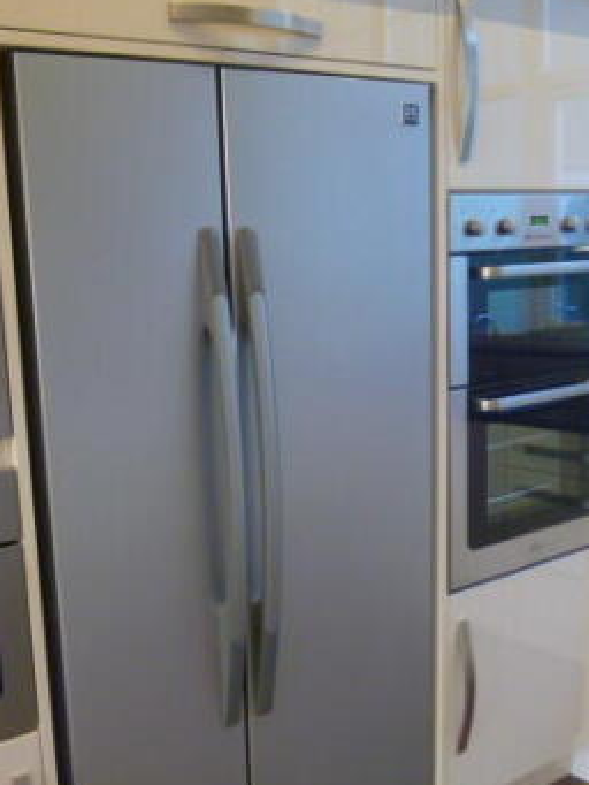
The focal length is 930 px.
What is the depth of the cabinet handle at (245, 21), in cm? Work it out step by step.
Edge pixels: (167, 9), (323, 28)
True span ≈ 28.6 cm
Span in pixels = √((323 - 167)² + (28 - 9)²) = 157 px
Depth = focal length × true span / span in pixels = 930 × 28.6 / 157 = 169.4 cm
